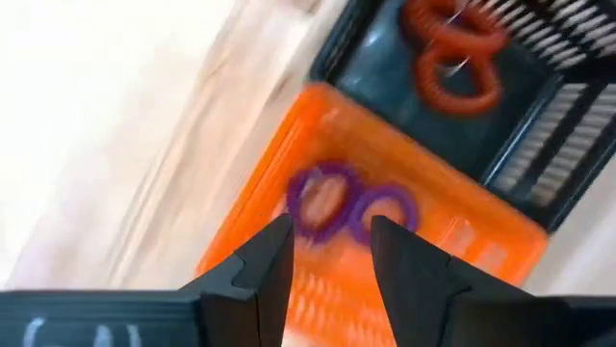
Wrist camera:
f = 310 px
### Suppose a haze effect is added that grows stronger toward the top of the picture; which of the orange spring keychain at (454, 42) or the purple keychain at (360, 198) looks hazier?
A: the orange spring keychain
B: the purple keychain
A

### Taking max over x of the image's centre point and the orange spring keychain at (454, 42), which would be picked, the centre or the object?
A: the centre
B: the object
B

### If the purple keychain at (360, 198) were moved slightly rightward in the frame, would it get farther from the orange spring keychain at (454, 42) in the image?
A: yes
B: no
B

